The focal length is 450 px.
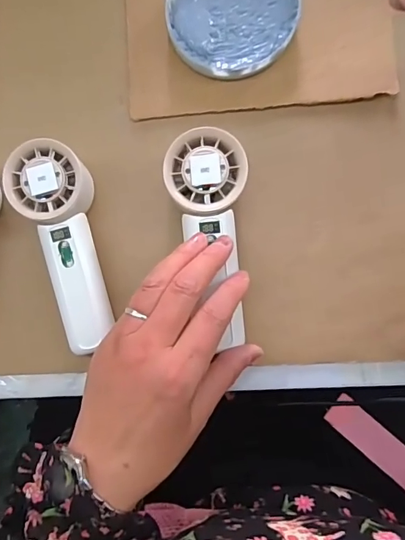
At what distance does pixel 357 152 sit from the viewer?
0.368 m

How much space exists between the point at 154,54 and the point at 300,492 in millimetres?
372

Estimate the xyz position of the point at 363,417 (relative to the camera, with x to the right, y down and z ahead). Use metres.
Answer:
(0.153, 0.142, 0.455)

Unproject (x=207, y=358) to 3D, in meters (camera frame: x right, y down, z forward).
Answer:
(0.002, 0.053, 0.272)

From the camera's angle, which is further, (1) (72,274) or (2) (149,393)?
(1) (72,274)

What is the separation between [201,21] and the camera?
36.8 centimetres

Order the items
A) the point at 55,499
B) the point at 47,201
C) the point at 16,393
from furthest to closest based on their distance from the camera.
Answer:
the point at 16,393 > the point at 47,201 > the point at 55,499

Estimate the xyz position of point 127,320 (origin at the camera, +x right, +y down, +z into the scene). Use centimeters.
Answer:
(-4.8, 3.2, 28.3)

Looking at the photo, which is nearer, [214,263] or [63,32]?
[214,263]

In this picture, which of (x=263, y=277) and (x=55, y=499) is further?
(x=263, y=277)

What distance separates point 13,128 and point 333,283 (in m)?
0.282

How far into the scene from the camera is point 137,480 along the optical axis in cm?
26.7

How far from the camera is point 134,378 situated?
26.4 centimetres

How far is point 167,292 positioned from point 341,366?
0.161 metres

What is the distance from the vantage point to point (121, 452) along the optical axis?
0.262 meters

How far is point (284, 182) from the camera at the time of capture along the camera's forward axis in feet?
1.195

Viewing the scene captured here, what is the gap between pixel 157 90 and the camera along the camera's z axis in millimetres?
368

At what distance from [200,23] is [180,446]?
0.320 metres

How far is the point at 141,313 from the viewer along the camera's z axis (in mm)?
284

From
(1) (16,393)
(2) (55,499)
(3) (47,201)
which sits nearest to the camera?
(2) (55,499)

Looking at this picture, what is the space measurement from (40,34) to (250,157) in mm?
203

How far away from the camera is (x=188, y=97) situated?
36.8 centimetres

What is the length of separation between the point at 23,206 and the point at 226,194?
0.144 m
